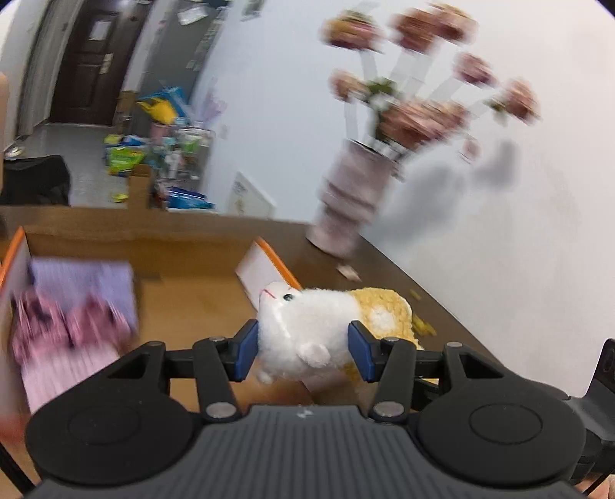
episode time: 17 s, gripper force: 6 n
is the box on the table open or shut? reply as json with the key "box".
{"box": "open"}
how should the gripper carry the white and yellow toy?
hold it gently but firmly so the soft body isn't squashed or dropped.
Distance from the cardboard box @ <184, 245> to the table @ <384, 268>?
48.5cm.
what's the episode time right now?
the episode time is 17 s.
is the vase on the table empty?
no, there are pinkish flowers in it.
